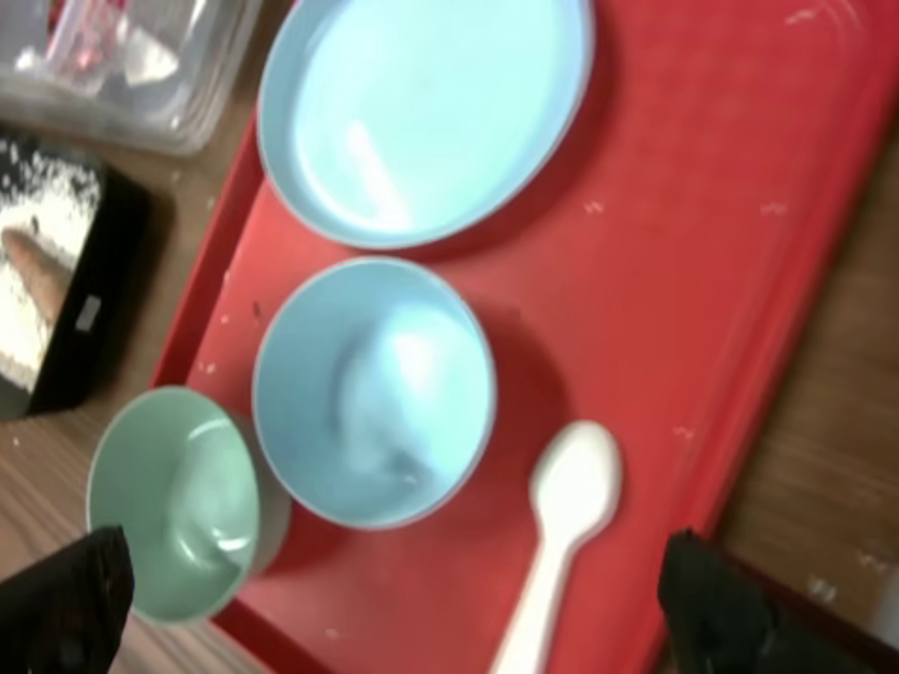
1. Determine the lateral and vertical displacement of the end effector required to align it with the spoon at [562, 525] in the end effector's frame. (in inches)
right 2.8 inches, then down 4.5 inches
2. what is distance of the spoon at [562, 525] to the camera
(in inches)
10.4 inches
